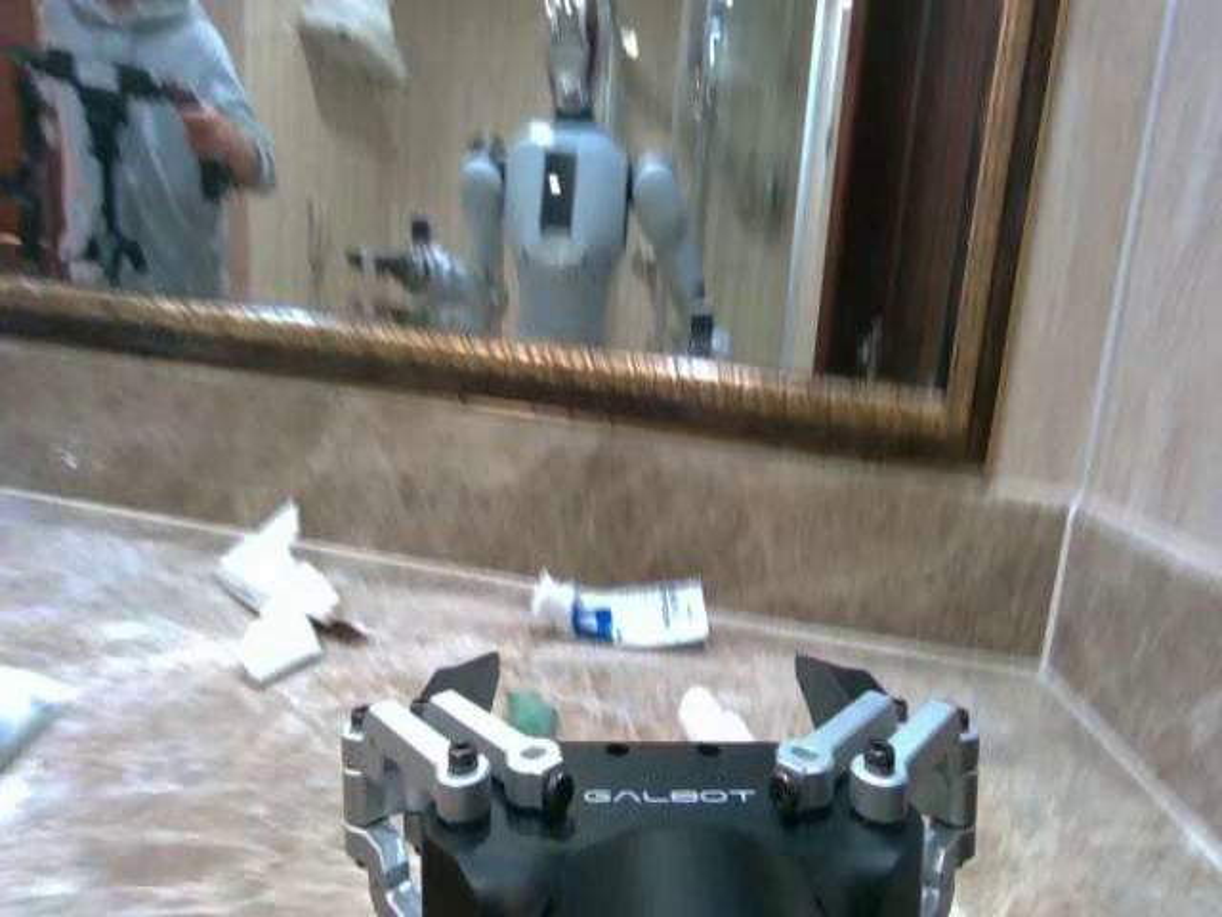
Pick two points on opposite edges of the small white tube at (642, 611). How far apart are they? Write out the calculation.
True size ≈ 15.1 cm
Edges: (531, 606), (705, 615)
Size in the image = √((705 − 531)² + (615 − 606)²) = 174 px
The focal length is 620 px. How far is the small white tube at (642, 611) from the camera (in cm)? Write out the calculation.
Distance = focal length × true size / size in the image = 620 × 15.1 / 174 = 53.8 cm
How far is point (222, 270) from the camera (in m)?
1.599
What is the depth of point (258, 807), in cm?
34.1
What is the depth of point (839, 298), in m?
1.308
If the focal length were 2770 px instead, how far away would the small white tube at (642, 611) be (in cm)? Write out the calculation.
Distance = focal length × true size / size in the image = 2770 × 15.1 / 174 = 240.4 cm
